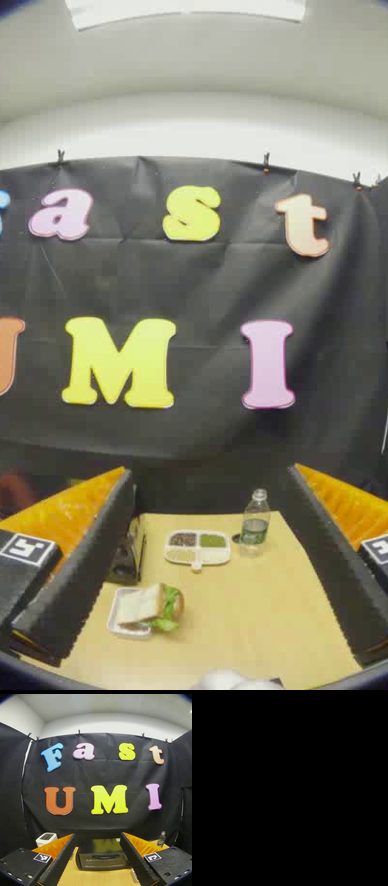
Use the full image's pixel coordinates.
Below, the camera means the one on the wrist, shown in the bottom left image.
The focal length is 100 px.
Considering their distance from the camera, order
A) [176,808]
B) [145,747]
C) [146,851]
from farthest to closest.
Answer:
[145,747]
[176,808]
[146,851]

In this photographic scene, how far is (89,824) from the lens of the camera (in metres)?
0.801

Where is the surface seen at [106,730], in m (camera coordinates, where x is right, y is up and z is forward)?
(0.122, 0.834, 0.982)

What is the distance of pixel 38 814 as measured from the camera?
79.4 centimetres

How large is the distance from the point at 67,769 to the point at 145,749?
0.900 m

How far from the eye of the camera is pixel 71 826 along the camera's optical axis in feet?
2.619

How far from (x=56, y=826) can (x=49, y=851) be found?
842 millimetres

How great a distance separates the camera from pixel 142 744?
0.943 m

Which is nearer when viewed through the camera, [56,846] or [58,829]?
[56,846]

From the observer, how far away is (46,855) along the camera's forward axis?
6.3cm

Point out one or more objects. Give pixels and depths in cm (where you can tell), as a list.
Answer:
- closed electric oven (102, 857): 36.1 cm
- table (94, 882)

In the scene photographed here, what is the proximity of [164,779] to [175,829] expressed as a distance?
62.9 centimetres

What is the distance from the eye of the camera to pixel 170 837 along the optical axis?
0.700m

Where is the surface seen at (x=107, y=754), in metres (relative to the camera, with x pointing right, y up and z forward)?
(0.114, 0.416, 0.927)

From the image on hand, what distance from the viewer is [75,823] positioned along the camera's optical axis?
2.640ft

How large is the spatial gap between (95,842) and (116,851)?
16.1 cm

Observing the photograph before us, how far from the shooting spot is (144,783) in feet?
2.823

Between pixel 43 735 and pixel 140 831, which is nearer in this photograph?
pixel 140 831
